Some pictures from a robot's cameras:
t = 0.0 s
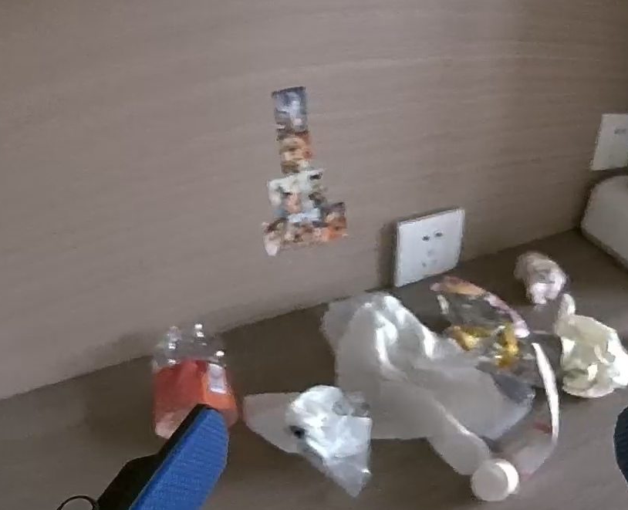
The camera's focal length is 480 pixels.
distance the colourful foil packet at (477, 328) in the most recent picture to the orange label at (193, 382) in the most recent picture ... 266 mm
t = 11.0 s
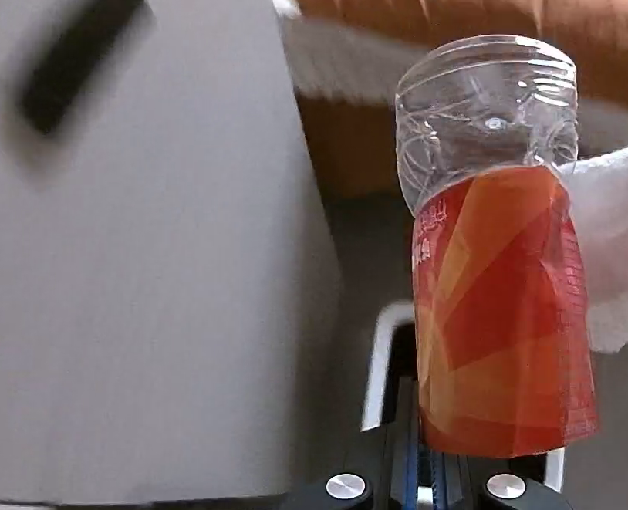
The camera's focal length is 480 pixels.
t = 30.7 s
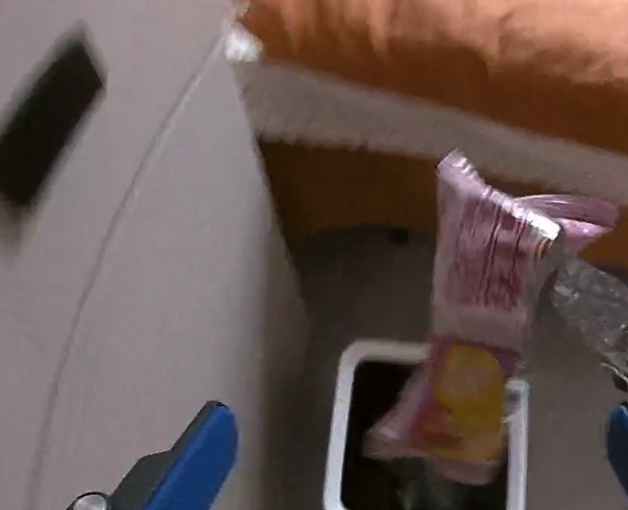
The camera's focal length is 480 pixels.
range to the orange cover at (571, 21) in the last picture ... 432 mm
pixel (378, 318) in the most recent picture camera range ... 834 mm
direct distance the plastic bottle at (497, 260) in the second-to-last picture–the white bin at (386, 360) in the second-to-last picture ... 413 mm
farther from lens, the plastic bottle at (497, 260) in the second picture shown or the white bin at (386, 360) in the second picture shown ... The white bin
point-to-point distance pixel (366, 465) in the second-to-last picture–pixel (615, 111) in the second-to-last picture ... 508 mm
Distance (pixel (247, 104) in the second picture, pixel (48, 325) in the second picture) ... 199 mm
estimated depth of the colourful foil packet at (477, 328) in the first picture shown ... 427 mm
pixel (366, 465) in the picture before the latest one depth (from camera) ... 84 mm
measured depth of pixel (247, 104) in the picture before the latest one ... 303 mm
